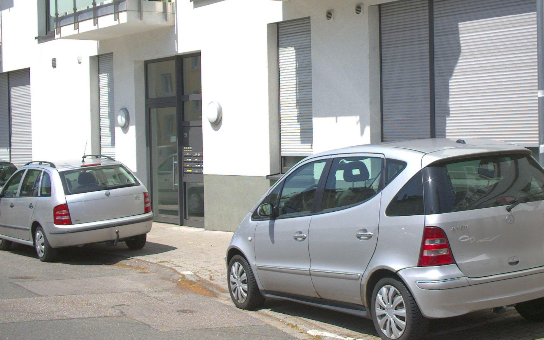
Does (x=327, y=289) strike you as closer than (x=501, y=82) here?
Yes

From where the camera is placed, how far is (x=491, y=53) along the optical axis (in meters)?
11.8

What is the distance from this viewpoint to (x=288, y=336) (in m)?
8.37

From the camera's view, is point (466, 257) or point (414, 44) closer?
point (466, 257)

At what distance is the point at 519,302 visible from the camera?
24.2 ft

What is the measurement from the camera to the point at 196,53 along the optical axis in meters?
17.2

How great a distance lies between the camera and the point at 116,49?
63.9 feet

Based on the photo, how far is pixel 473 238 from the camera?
23.7 ft

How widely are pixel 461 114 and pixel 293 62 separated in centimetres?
362

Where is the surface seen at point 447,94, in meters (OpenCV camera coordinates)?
(2.25, -0.92, 12.37)

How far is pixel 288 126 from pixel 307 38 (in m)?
1.40

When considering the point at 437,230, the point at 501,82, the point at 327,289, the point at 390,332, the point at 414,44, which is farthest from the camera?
the point at 414,44

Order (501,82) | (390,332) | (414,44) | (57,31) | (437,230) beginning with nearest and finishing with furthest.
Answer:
(437,230) < (390,332) < (501,82) < (414,44) < (57,31)

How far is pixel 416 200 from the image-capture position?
852 centimetres

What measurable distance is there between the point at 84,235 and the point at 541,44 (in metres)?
6.65

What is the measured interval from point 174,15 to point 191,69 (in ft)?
3.47

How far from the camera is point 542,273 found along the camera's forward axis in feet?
24.5

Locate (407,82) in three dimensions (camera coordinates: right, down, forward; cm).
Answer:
(184, -112, 1299)

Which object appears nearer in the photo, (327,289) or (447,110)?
(327,289)

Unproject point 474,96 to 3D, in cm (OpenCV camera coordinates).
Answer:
(253, -86, 1203)

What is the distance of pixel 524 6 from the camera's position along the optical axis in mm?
11322

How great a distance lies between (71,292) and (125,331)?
104 inches

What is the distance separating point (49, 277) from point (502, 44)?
251 inches
